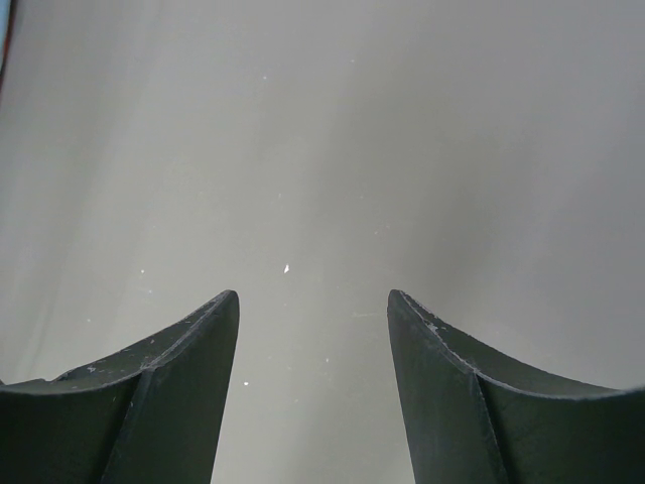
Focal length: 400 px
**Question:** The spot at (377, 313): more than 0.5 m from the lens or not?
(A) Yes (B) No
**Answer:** B

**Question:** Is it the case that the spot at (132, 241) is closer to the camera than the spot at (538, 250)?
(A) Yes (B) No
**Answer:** B

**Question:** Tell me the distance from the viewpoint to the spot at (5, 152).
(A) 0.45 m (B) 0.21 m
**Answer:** A

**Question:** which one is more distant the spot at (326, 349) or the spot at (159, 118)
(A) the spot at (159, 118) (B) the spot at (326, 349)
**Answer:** A

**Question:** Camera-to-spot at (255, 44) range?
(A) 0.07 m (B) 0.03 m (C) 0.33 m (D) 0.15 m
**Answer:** C

